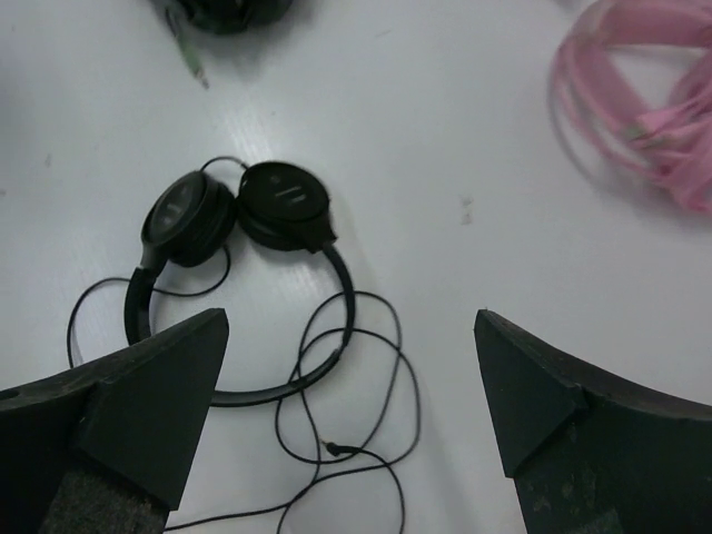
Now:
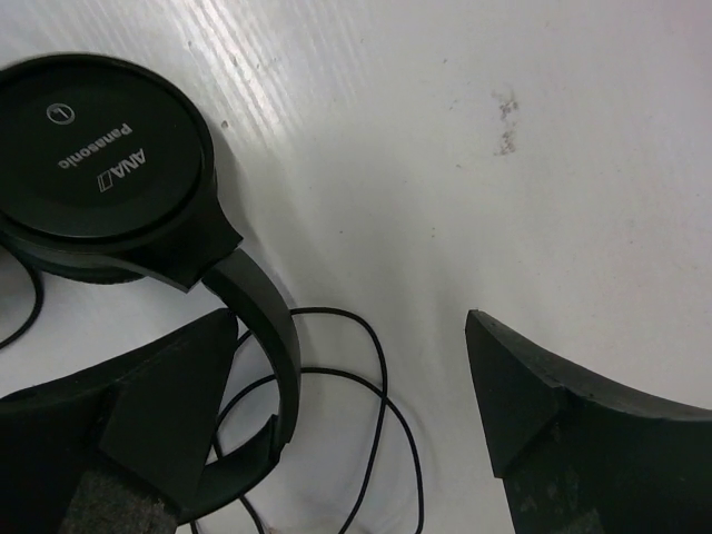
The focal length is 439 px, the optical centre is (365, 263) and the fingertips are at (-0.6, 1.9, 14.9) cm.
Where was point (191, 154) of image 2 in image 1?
[322, 199]
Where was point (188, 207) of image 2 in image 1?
[316, 219]
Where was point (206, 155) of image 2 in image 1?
[326, 202]
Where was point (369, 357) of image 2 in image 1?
[392, 326]
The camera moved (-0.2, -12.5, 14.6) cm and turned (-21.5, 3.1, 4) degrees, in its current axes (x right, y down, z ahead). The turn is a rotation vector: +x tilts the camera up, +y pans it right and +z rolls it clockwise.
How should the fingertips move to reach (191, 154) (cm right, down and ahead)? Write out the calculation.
Match in image 1: (322, 199)
Lens distortion: small
With the camera's turn undone = (322, 199) rotated by (21.5, -3.1, -4) degrees = (278, 15)
Disparity in y = 15 − 154 = -139 px
Pixels from centre = 15 − 263 = -248 px
Depth = (focal length × move down − pixels from centre × move ahead) / disparity = (439 × (-12.5) − (-248) × 14.6) / (-139) = (-5487.5 − (-3620.8)) / (-139) = -1866.7 / (-139) = 13.4 cm
Right of the camera = (x − centre x) × depth / focal length = (191 − 365) × 13.4 / 439 = -5.3 cm
Down from the camera = (y − centre y) × depth / focal length = (154 − 263) × 13.4 / 439 = -3.3 cm
Offset = (right, down, depth) − fingertips = (-5.3, -3.3, 13.4) − (-0.6, 1.9, 14.9) = (-4.7, -5.2, -1.5) cm
Between the fingers? no
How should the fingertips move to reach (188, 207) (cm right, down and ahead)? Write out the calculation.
Match in image 1: (316, 219)
Lens distortion: small
With the camera's turn undone = (316, 219) rotated by (21.5, -3.1, -4) degrees = (275, 41)
Disparity in y = 41 − 207 = -166 px
Pixels from centre = 41 − 263 = -222 px
Depth = (focal length × move down − pixels from centre × move ahead) / disparity = (439 × (-12.5) − (-222) × 14.6) / (-166) = (-5487.5 − (-3241.2)) / (-166) = -2246.3 / (-166) = 13.5 cm
Right of the camera = (x − centre x) × depth / focal length = (188 − 365) × 13.5 / 439 = -5.4 cm
Down from the camera = (y − centre y) × depth / focal length = (207 − 263) × 13.5 / 439 = -1.7 cm
Offset = (right, down, depth) − fingertips = (-5.4, -1.7, 13.5) − (-0.6, 1.9, 14.9) = (-4.8, -3.6, -1.4) cm
Between the fingers? no
